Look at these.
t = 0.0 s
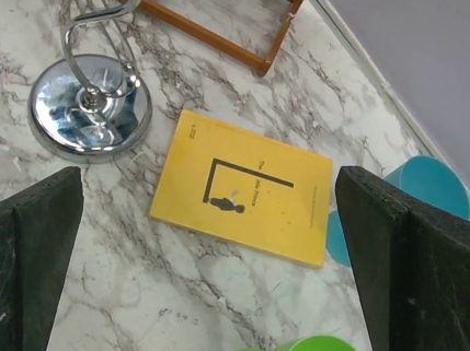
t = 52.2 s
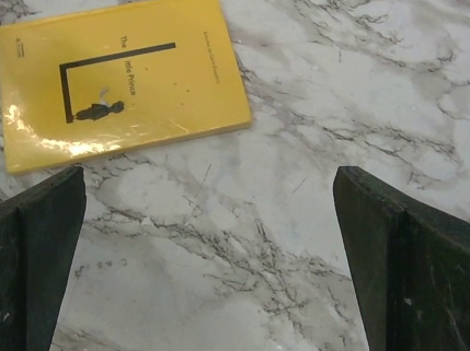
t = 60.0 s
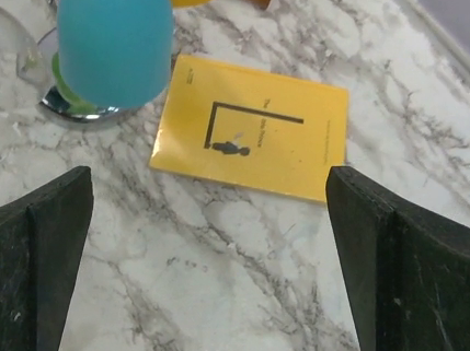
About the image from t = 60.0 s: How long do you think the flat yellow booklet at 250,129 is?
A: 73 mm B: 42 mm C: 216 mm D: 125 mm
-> C
